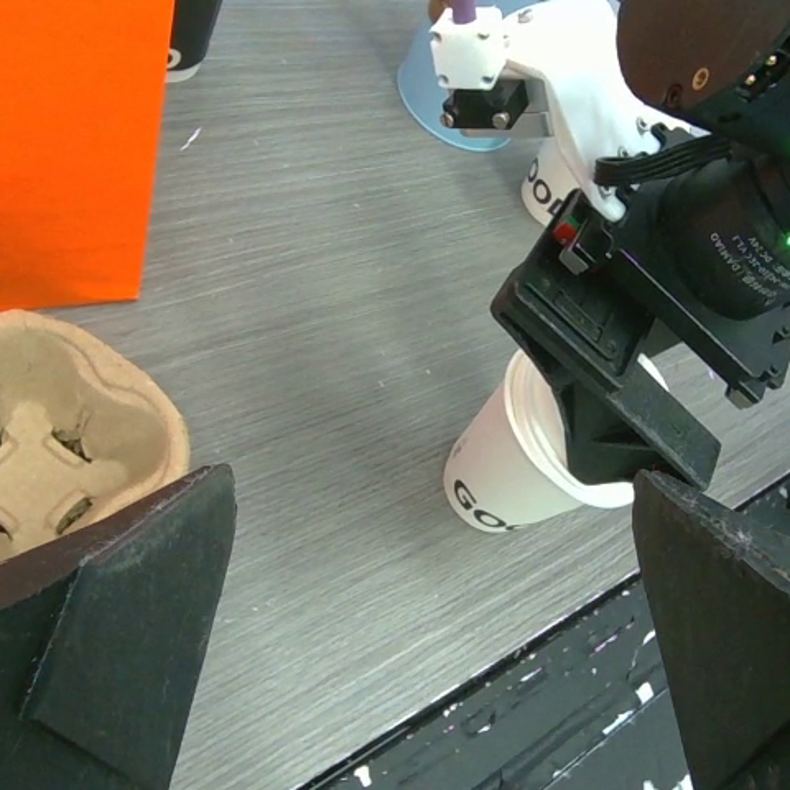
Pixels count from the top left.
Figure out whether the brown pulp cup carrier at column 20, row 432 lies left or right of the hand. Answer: Left, as far as I can tell.
